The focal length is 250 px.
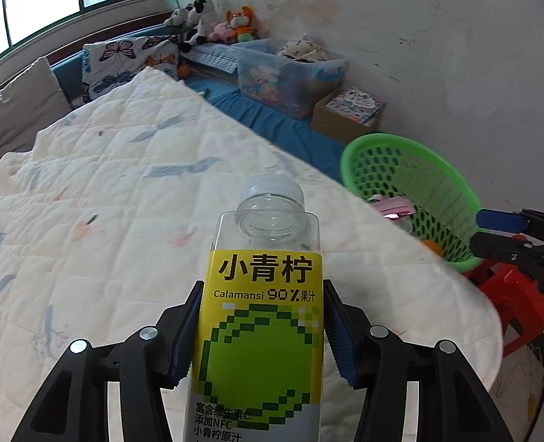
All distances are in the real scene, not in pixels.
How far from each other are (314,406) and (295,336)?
29mm

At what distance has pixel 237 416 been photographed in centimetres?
6.7

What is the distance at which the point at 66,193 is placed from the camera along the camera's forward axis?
0.728ft

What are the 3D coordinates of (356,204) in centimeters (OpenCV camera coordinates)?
(8.4, -1.7, 23.6)

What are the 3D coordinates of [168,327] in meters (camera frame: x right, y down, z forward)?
(-0.038, 0.039, 0.080)

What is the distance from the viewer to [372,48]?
0.74 m

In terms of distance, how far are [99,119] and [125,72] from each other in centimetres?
105.0

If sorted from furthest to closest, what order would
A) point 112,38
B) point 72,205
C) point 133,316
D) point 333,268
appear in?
point 112,38 > point 72,205 > point 333,268 > point 133,316

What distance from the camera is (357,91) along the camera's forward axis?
2.938ft

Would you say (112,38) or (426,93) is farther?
(112,38)

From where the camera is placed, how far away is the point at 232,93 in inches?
40.99

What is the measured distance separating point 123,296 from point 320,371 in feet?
0.51

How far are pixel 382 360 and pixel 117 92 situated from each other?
54.0 centimetres

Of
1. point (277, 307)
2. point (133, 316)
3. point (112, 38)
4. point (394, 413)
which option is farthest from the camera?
point (112, 38)

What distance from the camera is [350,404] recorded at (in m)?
0.13

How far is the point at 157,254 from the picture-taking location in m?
0.19

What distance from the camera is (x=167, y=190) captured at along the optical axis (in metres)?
0.23

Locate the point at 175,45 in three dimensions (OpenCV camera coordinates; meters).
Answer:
(-0.562, -1.052, 1.121)

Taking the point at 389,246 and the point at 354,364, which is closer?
the point at 354,364

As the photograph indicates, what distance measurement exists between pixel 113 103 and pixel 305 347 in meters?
0.47

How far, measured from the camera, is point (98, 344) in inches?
5.25

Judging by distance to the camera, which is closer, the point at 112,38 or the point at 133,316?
the point at 133,316

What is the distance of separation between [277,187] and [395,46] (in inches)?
37.44
